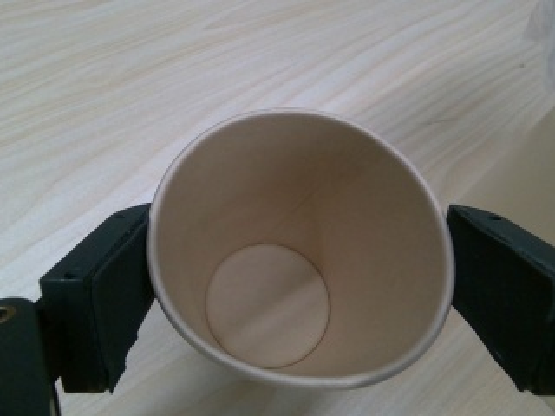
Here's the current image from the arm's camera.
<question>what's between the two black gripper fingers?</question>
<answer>a paper cup</answer>
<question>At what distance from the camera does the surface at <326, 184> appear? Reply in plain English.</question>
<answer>The depth is 12.3 centimeters.</answer>
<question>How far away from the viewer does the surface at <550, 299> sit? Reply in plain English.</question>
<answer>Roughly 6.7 centimeters from the viewpoint.</answer>
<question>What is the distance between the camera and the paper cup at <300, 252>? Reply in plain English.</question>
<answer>The camera is 16.5 centimeters from the paper cup at <300, 252>.</answer>
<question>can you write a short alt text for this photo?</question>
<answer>a view from above into an empty paper cup held by a black gripper over a light wooden surface.</answer>
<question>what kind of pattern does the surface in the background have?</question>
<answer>it has a pale wood grain pattern with soft streaks.</answer>
